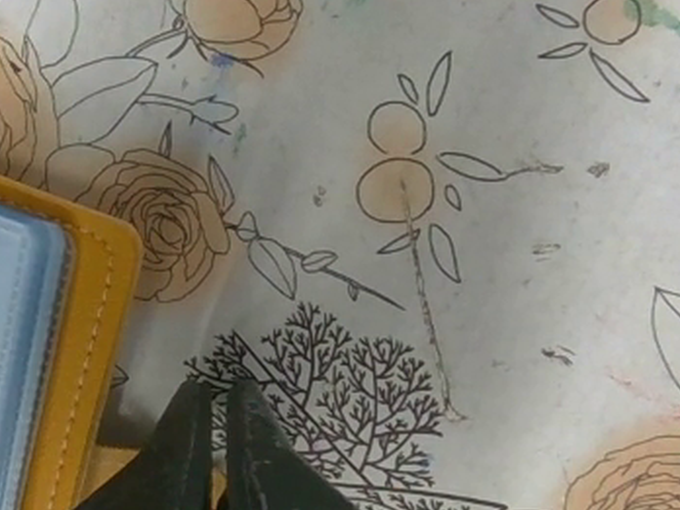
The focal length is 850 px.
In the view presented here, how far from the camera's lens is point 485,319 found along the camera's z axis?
14.7 cm

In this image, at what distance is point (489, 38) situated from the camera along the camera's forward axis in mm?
140

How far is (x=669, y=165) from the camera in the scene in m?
0.143

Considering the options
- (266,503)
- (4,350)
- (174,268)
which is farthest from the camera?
(174,268)

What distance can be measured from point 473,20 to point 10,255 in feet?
0.266

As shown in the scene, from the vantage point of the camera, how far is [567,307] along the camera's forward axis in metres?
0.147

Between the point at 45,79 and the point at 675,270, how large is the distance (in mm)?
110

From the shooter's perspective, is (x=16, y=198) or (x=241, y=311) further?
(x=241, y=311)

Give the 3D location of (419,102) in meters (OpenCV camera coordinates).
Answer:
(0.012, -0.025, 0.142)

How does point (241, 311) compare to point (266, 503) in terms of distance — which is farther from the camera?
point (241, 311)

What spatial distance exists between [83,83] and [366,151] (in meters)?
0.050

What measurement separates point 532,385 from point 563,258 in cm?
2.2

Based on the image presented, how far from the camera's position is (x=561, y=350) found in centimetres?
14.8

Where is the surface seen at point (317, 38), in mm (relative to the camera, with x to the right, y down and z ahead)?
(-4, -35, 140)

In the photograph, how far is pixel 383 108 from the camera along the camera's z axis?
0.466ft

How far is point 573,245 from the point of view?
0.145 m

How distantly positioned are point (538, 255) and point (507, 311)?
0.035ft

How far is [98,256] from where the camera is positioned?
12.5 centimetres

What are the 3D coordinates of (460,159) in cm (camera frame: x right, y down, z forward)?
(1.9, -1.5, 14.3)

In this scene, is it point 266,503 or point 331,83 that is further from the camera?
point 331,83

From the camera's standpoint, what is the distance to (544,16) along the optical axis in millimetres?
139

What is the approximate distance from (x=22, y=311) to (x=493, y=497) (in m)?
0.088

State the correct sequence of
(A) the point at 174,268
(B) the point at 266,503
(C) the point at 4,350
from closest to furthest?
(B) the point at 266,503, (C) the point at 4,350, (A) the point at 174,268
